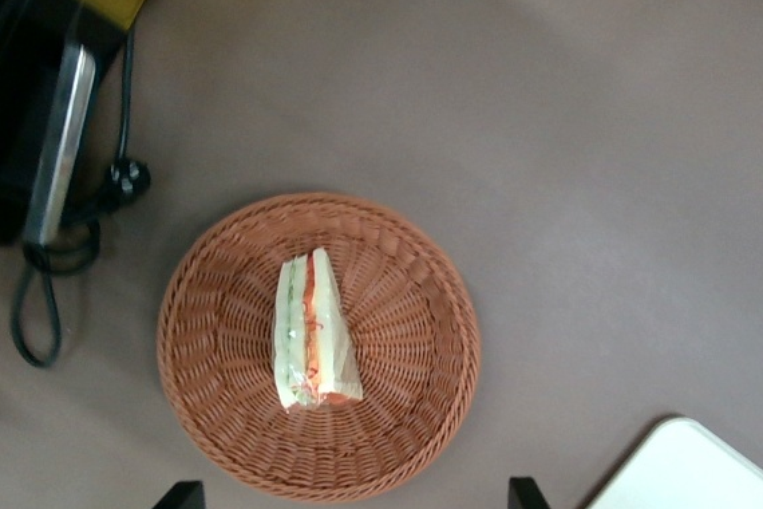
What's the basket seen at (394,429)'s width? 29.3 cm
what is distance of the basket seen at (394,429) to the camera 53.6 cm
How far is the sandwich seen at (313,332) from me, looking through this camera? 43.3 cm
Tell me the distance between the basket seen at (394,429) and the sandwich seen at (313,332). 15.8 cm
